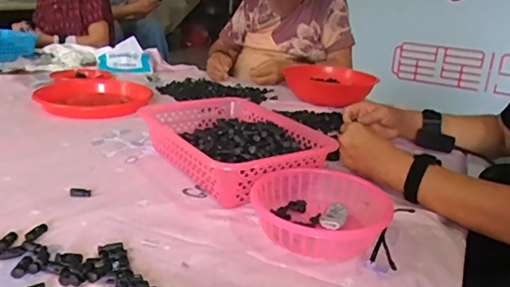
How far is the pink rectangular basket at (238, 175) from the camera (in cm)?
77.1
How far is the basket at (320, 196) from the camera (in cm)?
60.7
